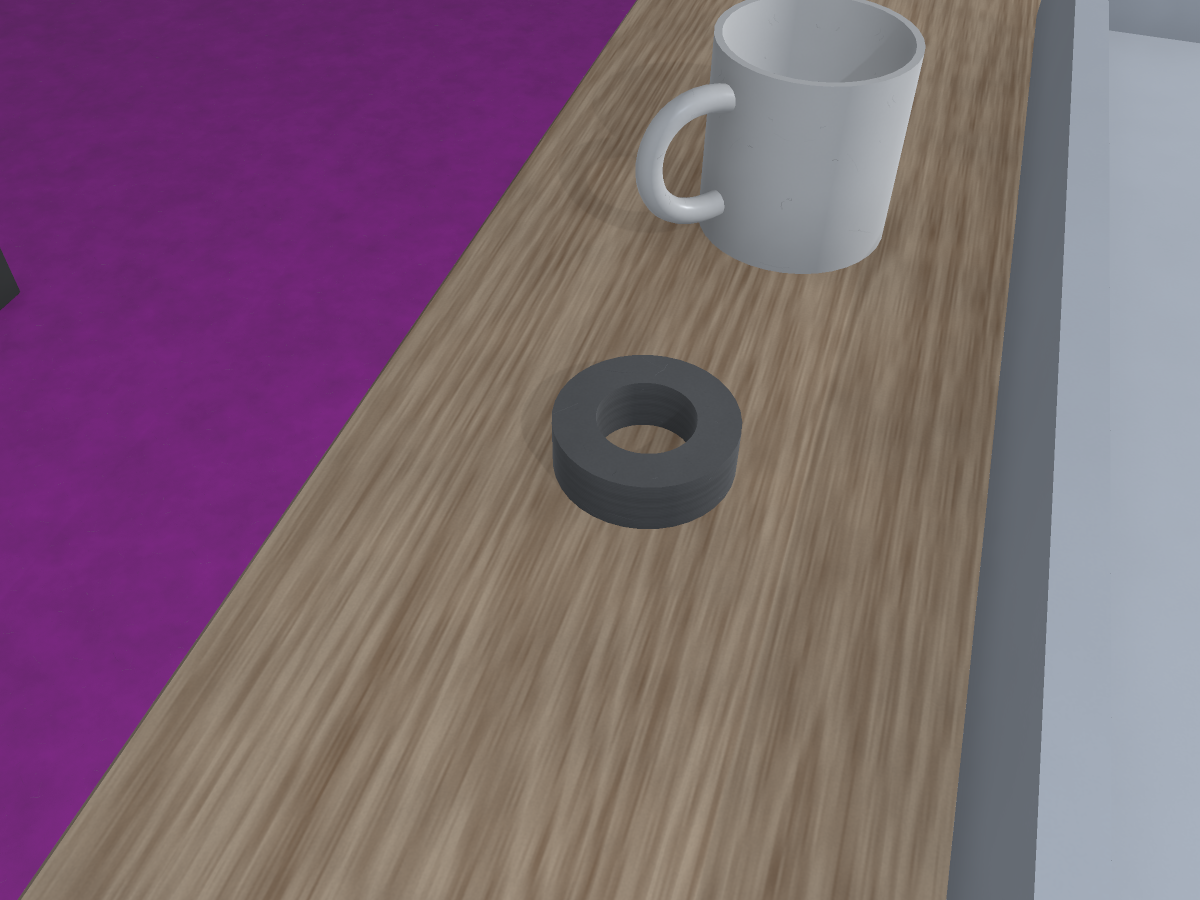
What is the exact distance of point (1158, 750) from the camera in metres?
0.283

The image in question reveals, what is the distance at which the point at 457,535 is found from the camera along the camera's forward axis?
335 mm

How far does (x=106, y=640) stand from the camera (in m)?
1.270

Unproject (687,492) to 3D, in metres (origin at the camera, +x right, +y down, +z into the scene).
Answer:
(0.026, 0.013, 0.328)

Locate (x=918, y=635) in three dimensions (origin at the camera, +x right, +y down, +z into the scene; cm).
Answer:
(9.0, 5.3, 31.1)

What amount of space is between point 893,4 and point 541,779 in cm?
49.1

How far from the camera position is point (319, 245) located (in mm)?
1816

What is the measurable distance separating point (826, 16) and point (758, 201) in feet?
0.273

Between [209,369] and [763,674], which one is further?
[209,369]

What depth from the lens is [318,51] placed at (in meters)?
2.297

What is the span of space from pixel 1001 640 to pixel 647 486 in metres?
0.107

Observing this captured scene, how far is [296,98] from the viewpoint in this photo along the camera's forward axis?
2.158 metres

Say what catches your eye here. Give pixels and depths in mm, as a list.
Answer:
- mug [791,136]: 388 mm

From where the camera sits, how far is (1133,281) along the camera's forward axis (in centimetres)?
42.3

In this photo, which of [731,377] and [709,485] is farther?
[731,377]

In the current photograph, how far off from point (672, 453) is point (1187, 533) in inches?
6.25

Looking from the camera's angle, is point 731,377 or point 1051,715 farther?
point 731,377

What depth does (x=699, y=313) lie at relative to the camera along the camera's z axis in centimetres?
41.1
